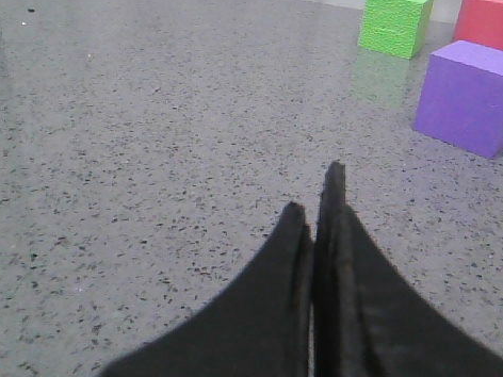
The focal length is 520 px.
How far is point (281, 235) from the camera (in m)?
0.105
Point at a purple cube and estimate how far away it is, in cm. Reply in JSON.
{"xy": [475, 87], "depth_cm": 34.8}
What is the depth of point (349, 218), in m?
0.107
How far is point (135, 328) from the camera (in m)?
0.190
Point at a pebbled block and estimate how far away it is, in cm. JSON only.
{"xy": [398, 13], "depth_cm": 53.5}
